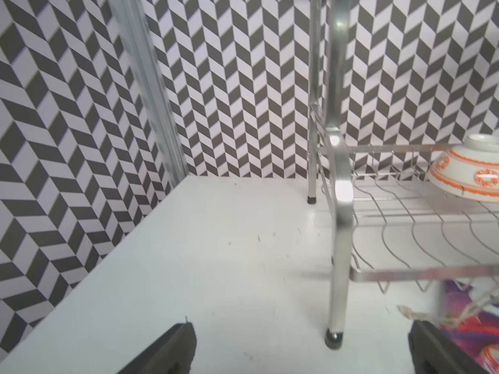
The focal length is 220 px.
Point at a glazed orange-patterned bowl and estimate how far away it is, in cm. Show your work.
Position in the image: (478, 172)
Edge pixels: (472, 199), (483, 134)
Apparent size = √((483 - 472)² + (199 - 134)²) = 66 px
True size ≈ 9.0 cm
Depth = focal length · true size / apparent size = 220 · 9.0 / 66 = 30.0 cm
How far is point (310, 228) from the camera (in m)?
0.354
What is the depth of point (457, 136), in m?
0.451
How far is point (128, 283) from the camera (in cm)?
27.3
